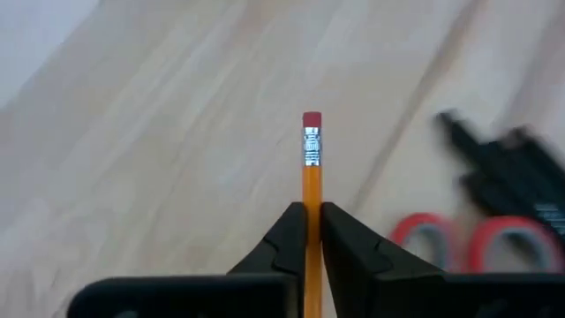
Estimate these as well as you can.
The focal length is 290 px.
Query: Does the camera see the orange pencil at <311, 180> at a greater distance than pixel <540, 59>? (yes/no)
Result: No
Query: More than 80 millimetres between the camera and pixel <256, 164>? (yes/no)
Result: Yes
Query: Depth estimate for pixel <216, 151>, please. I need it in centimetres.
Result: 15.1 centimetres
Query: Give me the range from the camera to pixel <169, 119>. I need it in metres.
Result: 0.155 metres
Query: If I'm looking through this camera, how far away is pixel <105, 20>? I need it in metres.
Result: 0.168 metres
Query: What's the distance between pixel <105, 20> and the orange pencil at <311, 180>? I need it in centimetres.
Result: 16.1 centimetres
